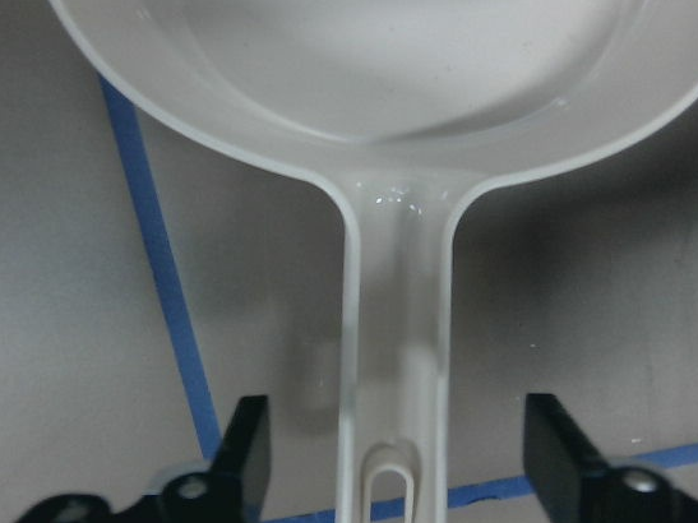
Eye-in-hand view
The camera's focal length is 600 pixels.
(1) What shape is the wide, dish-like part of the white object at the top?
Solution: Round
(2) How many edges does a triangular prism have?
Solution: A triangular prism has nine edges.
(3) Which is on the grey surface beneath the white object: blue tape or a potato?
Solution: Tape
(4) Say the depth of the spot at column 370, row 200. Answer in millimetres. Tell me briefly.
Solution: It's 173 mm away.
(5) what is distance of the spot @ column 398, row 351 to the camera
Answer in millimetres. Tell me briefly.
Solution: Maybe 174 mm.
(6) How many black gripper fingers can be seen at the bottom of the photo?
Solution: Two fingers
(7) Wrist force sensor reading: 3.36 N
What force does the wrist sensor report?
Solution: The wrist sensor reports a force of 3.36 N.
